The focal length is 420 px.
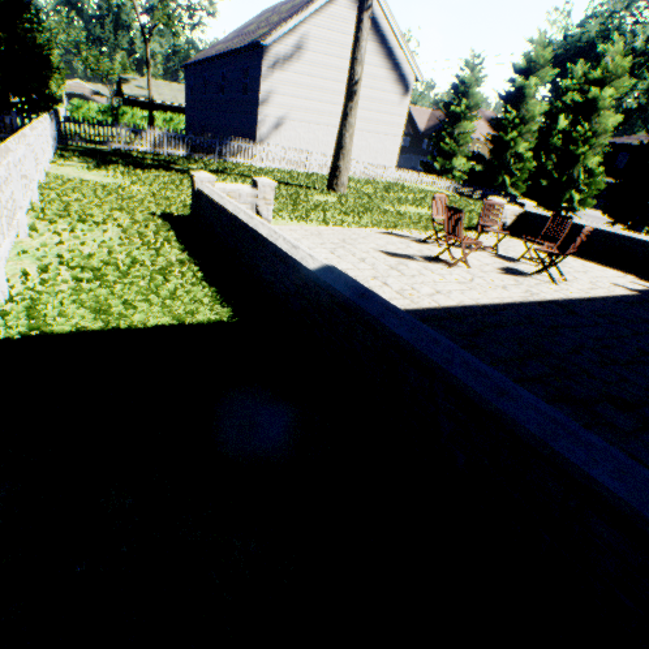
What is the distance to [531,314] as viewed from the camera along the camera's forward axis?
6.64 metres

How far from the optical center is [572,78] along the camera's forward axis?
50198mm

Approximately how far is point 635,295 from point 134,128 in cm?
2141

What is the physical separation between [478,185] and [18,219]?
33191 mm

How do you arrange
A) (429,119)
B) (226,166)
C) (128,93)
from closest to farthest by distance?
1. (226,166)
2. (128,93)
3. (429,119)

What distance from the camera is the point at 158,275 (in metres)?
5.66

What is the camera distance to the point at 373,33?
81.4ft

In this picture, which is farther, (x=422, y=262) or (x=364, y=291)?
(x=422, y=262)

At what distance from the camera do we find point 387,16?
956 inches

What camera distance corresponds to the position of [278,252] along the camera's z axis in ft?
16.6

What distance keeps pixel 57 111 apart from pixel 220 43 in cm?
1648

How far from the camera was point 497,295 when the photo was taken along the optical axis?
732 centimetres

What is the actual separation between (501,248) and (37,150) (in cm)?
1203

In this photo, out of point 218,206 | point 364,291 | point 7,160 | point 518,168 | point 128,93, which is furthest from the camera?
point 128,93

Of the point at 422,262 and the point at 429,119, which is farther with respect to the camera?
the point at 429,119

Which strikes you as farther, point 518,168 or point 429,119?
point 429,119

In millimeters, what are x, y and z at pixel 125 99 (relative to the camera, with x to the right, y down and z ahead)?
(-23786, -26827, 48810)

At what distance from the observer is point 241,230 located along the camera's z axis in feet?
20.5

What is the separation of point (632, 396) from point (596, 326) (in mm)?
2251

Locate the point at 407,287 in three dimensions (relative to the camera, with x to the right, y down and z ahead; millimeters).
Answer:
(1332, -605, 6951)

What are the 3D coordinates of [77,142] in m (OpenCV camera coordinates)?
(-11.97, -8.80, 19.57)

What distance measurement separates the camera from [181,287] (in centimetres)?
545

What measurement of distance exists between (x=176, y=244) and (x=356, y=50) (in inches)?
479
